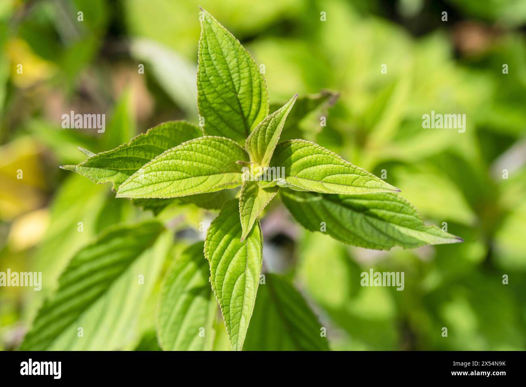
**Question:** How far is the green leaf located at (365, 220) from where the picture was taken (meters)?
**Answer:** 0.239 m

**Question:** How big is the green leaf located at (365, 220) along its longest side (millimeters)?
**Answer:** 68 mm

